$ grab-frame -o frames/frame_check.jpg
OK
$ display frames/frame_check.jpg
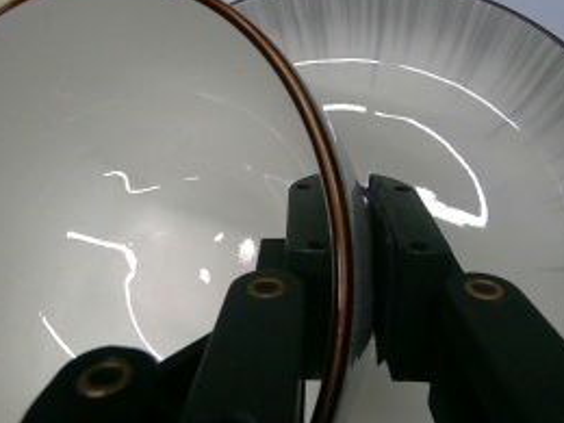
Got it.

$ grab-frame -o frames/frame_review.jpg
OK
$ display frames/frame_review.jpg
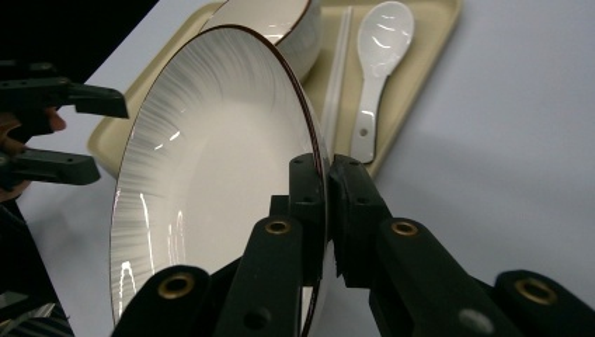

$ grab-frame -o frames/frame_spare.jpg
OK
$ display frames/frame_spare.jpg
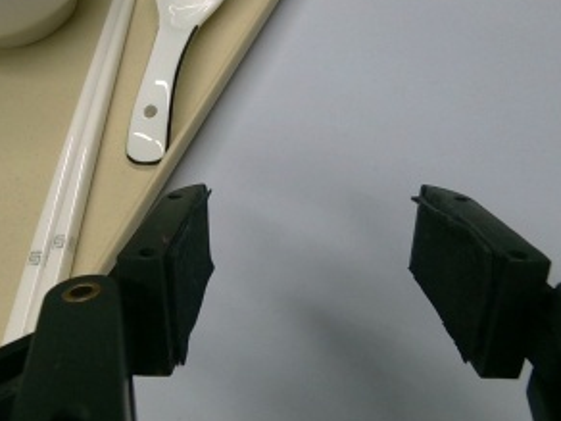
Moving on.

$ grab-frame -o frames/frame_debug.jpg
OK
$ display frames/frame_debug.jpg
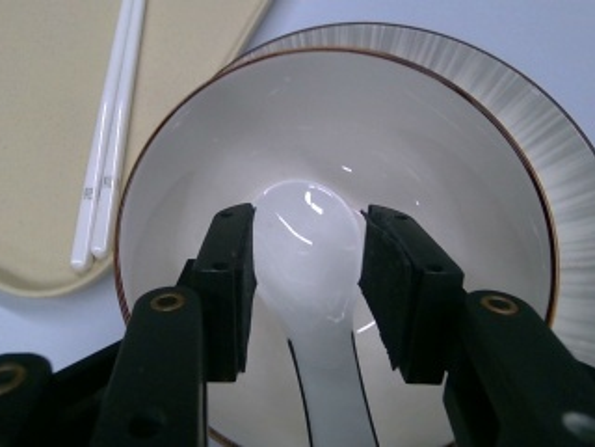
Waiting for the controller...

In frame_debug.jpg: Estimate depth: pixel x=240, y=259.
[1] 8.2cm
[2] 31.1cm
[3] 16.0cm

[1] 8.2cm

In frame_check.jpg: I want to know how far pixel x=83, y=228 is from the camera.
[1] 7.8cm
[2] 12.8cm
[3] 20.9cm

[3] 20.9cm

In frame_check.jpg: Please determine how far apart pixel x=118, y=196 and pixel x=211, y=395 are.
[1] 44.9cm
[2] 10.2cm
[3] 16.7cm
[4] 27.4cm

[3] 16.7cm

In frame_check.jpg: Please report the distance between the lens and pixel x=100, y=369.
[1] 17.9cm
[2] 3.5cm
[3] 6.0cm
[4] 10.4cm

[3] 6.0cm

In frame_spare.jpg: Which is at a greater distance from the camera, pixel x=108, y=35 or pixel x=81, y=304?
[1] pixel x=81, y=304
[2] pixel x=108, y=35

[2] pixel x=108, y=35

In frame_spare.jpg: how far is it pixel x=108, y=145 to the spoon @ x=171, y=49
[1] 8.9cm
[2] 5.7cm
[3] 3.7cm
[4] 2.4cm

[2] 5.7cm

